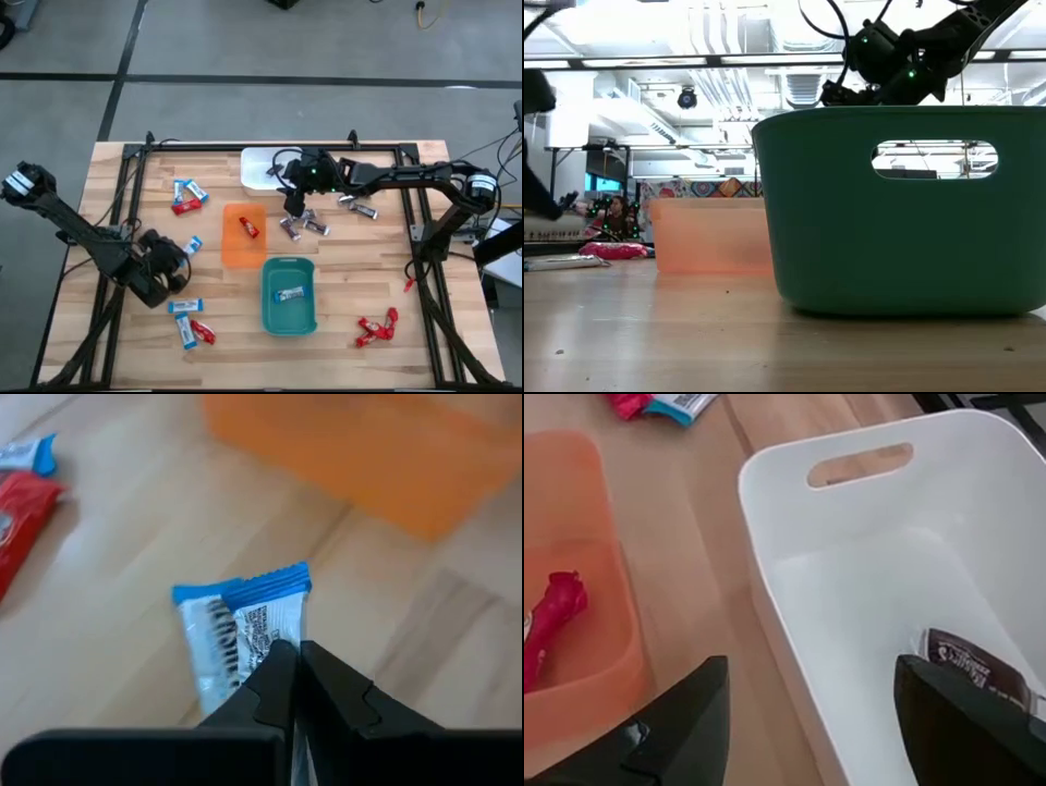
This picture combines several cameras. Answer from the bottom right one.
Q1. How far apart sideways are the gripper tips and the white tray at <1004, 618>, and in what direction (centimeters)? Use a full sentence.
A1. The lateral shift required before the jaws line up with the white tray at <1004, 618> is 10.9 cm to the right.

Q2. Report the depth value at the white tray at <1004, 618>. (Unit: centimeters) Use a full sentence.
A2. Relative to the camera, the white tray at <1004, 618> sits at a depth of 25.6 cm.

